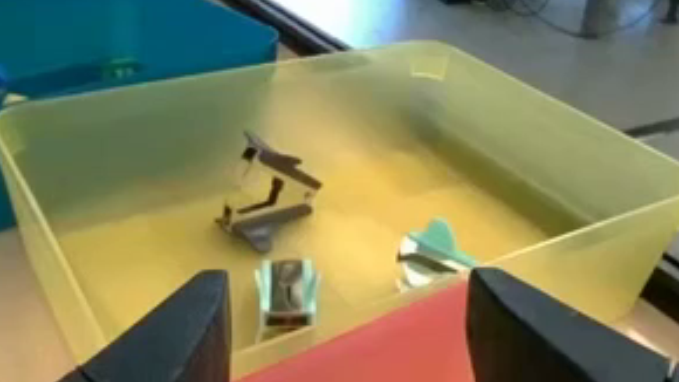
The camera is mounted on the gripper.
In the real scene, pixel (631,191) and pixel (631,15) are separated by 368.3 centimetres, point to point.
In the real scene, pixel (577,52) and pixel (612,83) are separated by 30.4 centimetres, point to point.
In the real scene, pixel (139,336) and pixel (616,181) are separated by 31.8 centimetres, point to point.
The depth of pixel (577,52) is 321.0 centimetres.
